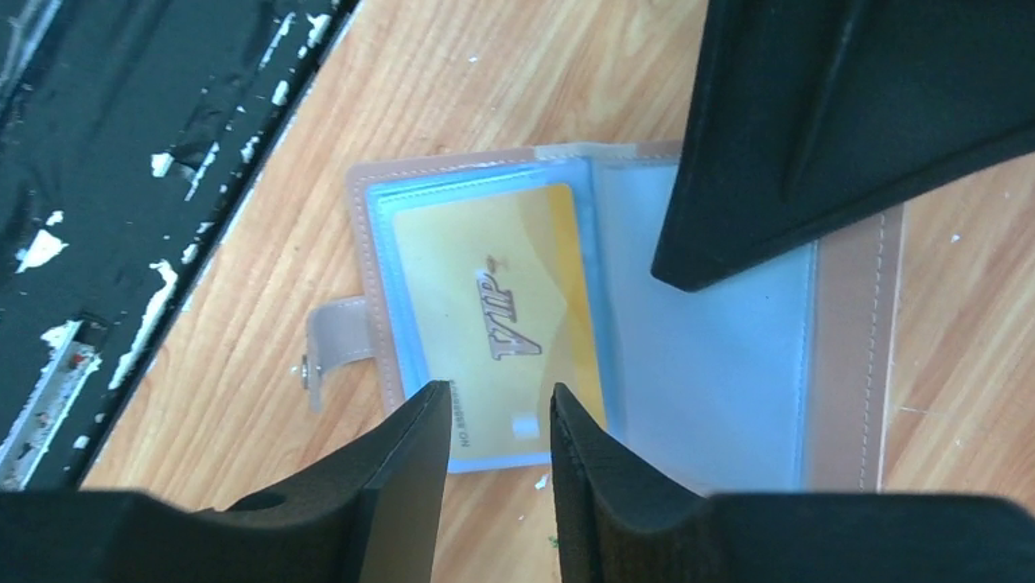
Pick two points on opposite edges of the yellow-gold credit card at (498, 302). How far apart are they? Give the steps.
Actual span ≈ 9.1 cm
Opposite edges: (480, 198), (524, 453)
Span in pixels = √((524 - 480)² + (453 - 198)²) = 259 px
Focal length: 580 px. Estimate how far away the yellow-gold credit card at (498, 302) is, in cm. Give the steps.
Depth = focal length · actual span / span in pixels = 580 · 9.1 / 259 = 20.4 cm
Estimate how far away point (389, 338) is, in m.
0.198
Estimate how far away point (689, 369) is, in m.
0.156
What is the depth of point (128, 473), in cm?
18.9
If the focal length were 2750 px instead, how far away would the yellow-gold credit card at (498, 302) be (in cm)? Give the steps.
Depth = focal length · actual span / span in pixels = 2750 · 9.1 / 259 = 96.6 cm
